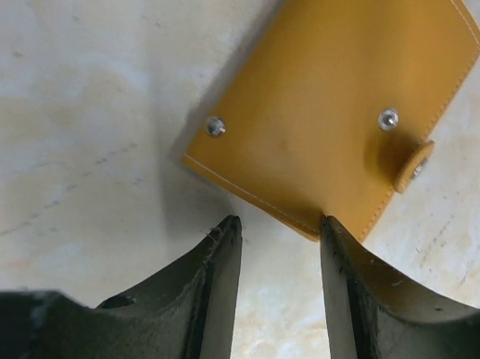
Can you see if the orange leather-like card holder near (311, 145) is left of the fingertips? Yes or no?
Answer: No.
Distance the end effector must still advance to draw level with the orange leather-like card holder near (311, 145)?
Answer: 0.8in.
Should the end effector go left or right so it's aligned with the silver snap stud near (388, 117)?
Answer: Right.
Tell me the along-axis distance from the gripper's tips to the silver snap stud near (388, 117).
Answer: 1.4in.
